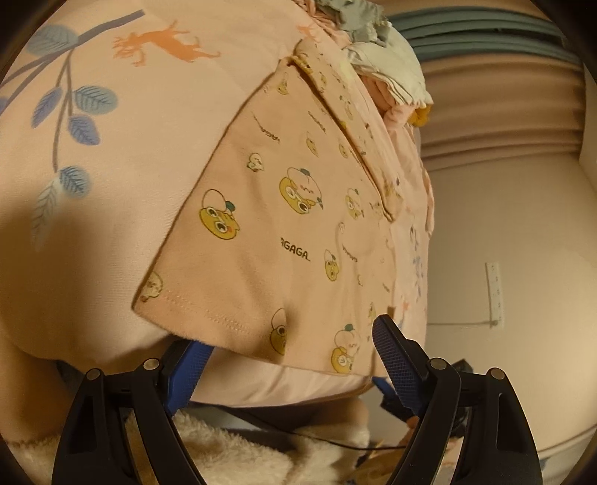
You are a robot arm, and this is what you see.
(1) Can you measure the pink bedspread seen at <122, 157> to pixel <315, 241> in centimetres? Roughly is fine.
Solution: I'd say 14 cm.
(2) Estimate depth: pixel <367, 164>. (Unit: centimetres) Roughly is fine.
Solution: Roughly 34 cm from the viewpoint.
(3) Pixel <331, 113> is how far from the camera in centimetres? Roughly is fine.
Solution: Approximately 26 cm.
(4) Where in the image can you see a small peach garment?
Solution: <284, 231>
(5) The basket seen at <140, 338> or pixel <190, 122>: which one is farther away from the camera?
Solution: This photo doesn't show any basket.
